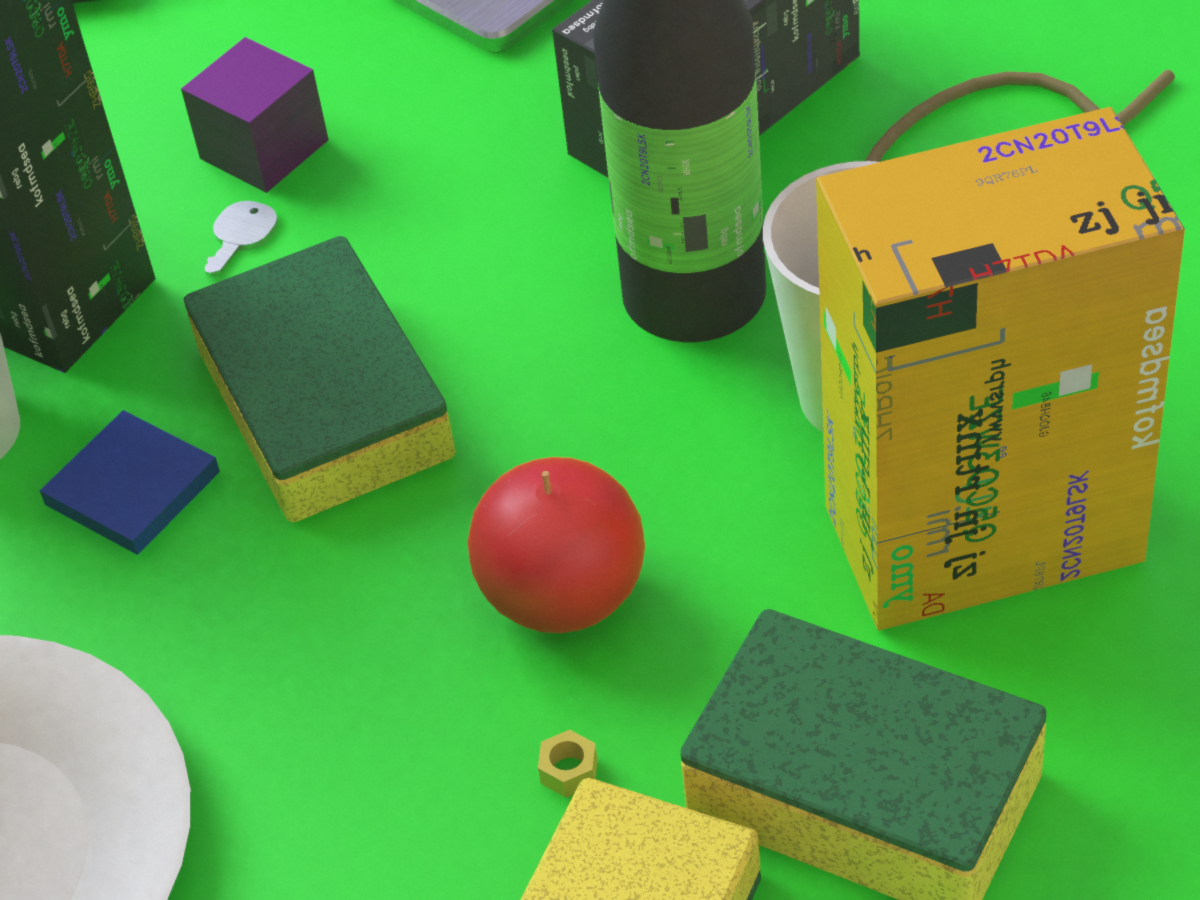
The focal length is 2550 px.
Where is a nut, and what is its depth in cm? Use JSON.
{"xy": [563, 750], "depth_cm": 90.7}
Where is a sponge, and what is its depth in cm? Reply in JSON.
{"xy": [319, 378], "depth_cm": 100.0}
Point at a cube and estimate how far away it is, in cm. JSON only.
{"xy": [255, 114], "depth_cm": 109.3}
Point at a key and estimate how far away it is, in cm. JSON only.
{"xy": [240, 232], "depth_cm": 110.1}
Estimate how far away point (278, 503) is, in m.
0.998
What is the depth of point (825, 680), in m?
0.874
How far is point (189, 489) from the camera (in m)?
1.002
